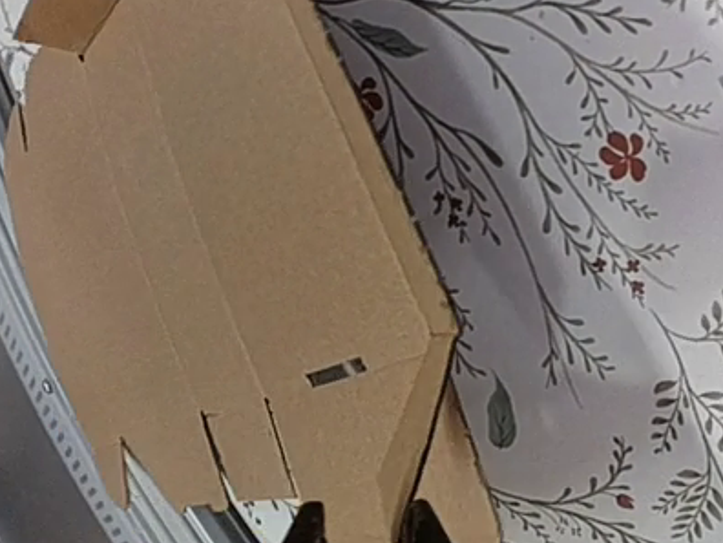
Input: Which is closer to where the photo was taken from, the point at (543, 276) or the point at (276, 275)?
Output: the point at (543, 276)
Input: the depth at the point at (464, 313)?
Output: 201 millimeters
Input: Is the point at (665, 331) more than 300 millimeters from where the picture was taken? (Y/N)
Output: N
Input: Which has the larger depth value, the point at (504, 234) or the point at (77, 103)?
Output: the point at (77, 103)
